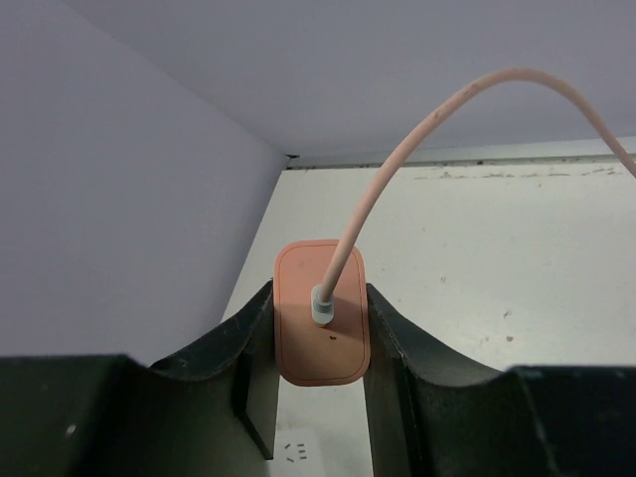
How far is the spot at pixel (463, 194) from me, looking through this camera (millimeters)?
~512 mm

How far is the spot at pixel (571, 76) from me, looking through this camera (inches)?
~14.8 in

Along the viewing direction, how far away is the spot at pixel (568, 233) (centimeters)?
~40.5 cm

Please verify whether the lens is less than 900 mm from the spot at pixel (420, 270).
Yes

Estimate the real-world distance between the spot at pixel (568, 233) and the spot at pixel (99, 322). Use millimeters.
~743 mm

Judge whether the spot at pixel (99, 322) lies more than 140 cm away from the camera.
No

